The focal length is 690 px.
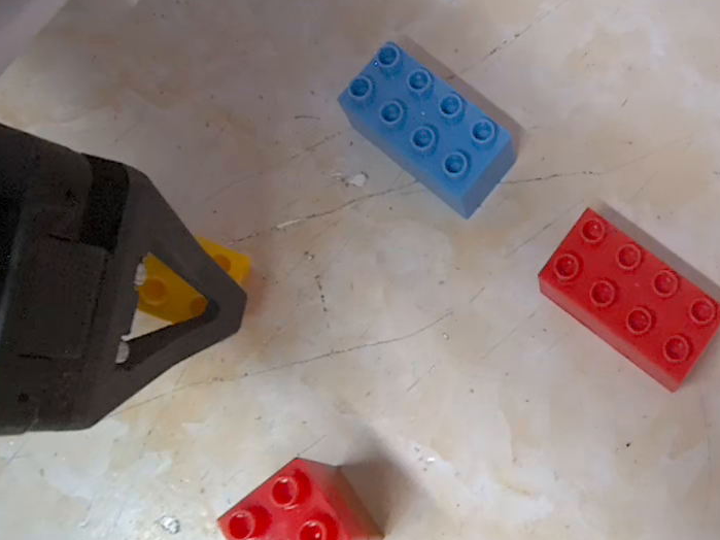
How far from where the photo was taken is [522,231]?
0.278 m

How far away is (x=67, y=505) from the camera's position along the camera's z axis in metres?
0.295

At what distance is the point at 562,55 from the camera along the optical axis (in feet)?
0.975

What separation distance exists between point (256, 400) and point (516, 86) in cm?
16.0

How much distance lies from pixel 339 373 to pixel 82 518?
0.352 ft

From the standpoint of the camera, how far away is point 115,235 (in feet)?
0.688

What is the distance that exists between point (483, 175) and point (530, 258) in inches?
1.38

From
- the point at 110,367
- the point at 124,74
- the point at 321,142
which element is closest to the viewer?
the point at 110,367

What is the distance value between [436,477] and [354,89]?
14.5 centimetres

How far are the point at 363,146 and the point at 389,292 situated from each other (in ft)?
0.201

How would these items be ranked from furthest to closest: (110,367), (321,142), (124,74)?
(124,74) > (321,142) > (110,367)

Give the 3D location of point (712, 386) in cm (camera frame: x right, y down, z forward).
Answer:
(13.3, 4.0, 23.6)

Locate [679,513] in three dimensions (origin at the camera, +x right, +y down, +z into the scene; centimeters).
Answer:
(11.5, 8.2, 22.5)

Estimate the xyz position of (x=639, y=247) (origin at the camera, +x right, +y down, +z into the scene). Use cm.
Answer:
(10.3, -0.9, 24.2)

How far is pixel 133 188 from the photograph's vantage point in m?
0.212

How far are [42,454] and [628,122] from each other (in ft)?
0.860

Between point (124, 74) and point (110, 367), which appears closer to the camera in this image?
point (110, 367)

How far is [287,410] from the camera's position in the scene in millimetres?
282

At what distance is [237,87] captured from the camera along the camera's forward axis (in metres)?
0.335

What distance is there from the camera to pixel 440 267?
0.928 feet

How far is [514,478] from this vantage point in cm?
24.8
